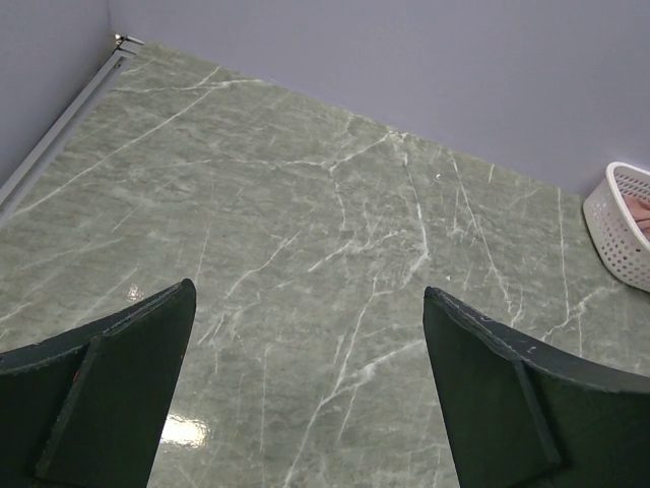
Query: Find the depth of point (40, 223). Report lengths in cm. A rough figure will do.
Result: Approx. 40 centimetres
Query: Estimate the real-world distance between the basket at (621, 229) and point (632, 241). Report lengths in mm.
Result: Approx. 29 millimetres
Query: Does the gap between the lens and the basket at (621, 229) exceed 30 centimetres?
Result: Yes
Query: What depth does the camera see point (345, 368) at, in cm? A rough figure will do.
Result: Approx. 42 centimetres
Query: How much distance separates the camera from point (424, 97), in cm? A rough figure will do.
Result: Approx. 65 centimetres
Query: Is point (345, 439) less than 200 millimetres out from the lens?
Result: No
